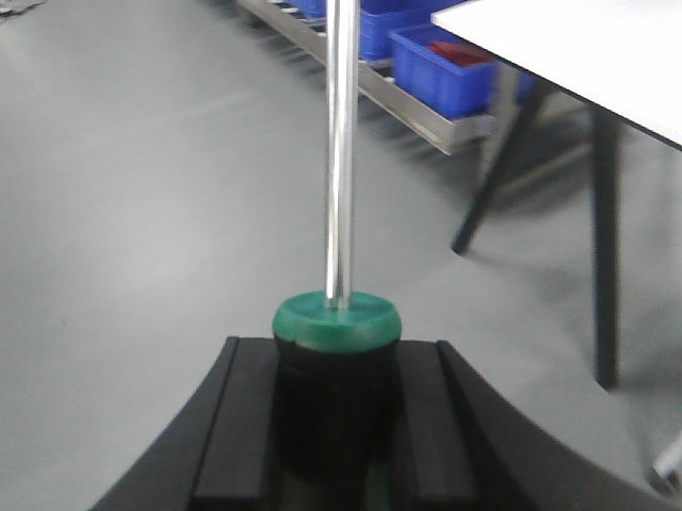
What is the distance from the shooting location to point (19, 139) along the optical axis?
7.502 ft

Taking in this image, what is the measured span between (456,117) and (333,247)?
4.901ft

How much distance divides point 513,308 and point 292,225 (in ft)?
2.464

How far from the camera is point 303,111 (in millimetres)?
2317

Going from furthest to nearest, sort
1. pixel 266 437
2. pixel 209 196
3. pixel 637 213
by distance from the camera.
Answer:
pixel 209 196 → pixel 637 213 → pixel 266 437

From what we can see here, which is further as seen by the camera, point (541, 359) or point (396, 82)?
point (396, 82)

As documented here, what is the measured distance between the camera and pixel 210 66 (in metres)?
2.708

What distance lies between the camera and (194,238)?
1768 mm

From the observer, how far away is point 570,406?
1245mm

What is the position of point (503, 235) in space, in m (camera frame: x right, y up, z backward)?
(0.513, 0.007, -1.663)

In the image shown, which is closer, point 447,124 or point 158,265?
point 447,124

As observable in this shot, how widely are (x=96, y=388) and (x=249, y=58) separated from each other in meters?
1.909

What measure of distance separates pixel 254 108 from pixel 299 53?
54.5cm

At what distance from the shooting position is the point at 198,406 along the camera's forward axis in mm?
86

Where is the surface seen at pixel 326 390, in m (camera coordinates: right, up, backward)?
(-0.002, -0.027, -0.092)

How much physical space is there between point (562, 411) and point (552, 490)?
1.326m

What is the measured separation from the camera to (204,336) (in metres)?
1.477

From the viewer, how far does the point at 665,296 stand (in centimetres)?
144.4

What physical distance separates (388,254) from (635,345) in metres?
0.702

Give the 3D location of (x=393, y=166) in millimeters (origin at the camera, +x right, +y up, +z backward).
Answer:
(201, 268, -1975)

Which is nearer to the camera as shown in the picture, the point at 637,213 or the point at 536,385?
the point at 536,385

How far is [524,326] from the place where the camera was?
1.417 metres

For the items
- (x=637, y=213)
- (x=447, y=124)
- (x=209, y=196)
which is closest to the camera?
(x=447, y=124)
